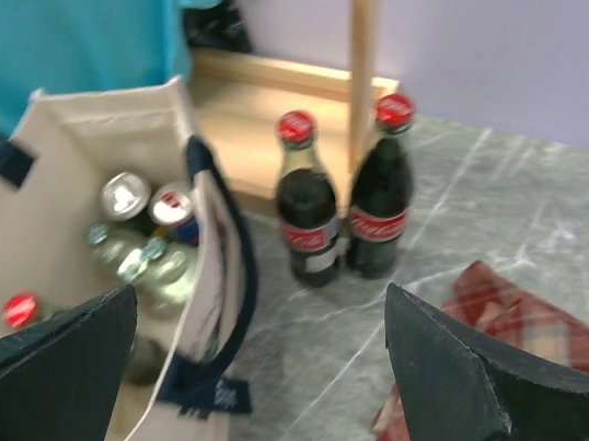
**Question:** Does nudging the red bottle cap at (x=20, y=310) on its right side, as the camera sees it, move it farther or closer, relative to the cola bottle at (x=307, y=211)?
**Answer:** farther

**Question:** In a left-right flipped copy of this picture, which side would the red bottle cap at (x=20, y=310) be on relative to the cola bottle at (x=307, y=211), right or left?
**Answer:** right

